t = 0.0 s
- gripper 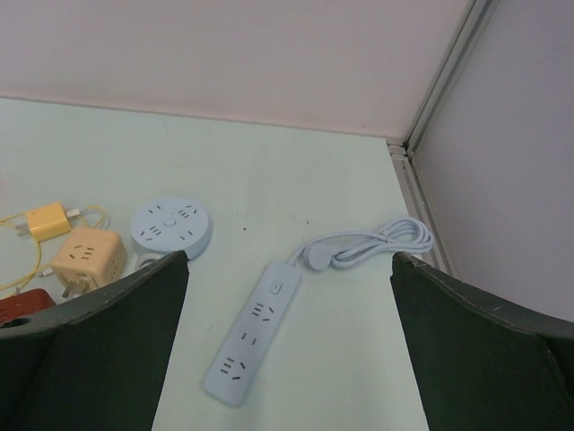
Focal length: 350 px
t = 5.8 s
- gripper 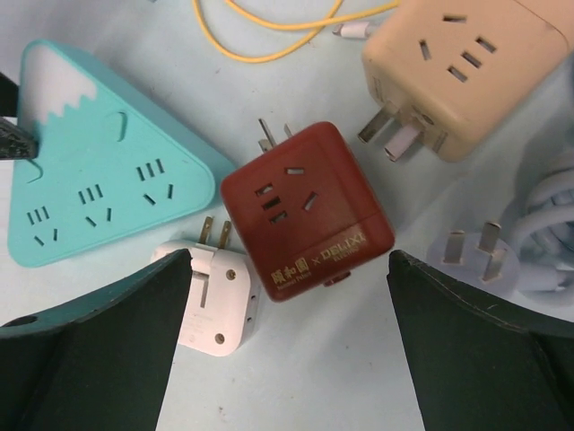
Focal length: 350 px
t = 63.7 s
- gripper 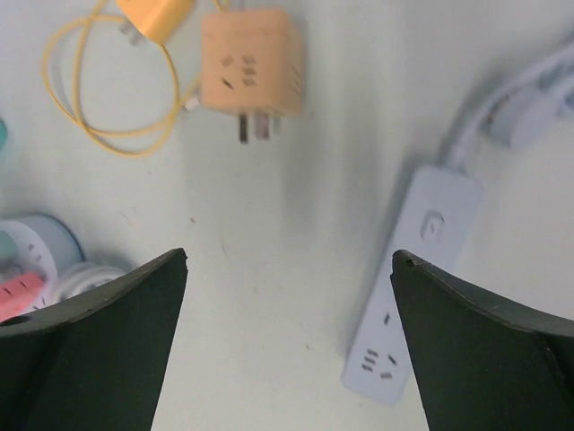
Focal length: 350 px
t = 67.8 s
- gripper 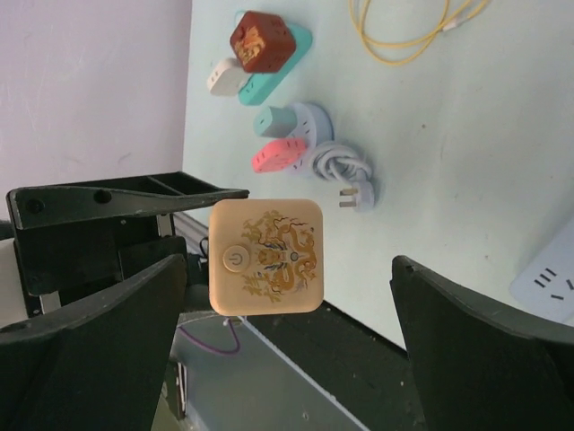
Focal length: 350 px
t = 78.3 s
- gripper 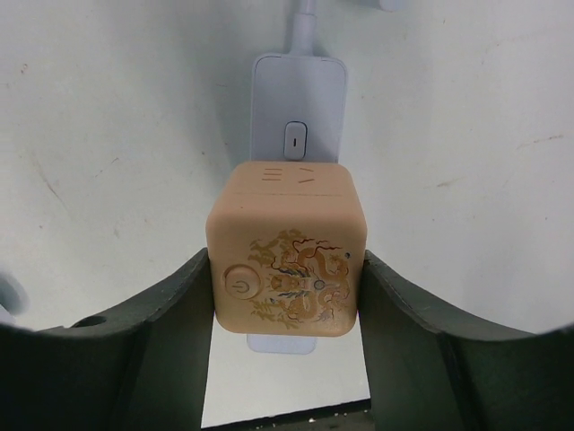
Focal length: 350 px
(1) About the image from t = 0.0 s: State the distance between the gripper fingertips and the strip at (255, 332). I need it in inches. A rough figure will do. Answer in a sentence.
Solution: From the end effector fingertips to the strip at (255, 332) it is 10 inches.
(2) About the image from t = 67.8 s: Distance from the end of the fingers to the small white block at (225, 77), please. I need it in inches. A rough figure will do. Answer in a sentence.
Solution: Measured at the fingertips, my distance to the small white block at (225, 77) is 16 inches.
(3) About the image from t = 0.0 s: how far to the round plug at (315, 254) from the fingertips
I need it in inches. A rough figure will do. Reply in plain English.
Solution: Straight-line range from the fingertips to the round plug at (315, 254): 12 inches.
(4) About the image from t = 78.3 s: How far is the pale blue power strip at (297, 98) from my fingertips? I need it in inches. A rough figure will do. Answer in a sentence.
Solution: The pale blue power strip at (297, 98) sits 3 inches from the gripper's fingertips.
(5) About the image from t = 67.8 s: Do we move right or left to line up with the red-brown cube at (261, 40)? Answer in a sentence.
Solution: With respect to the fingers, the red-brown cube at (261, 40) is located on the left.
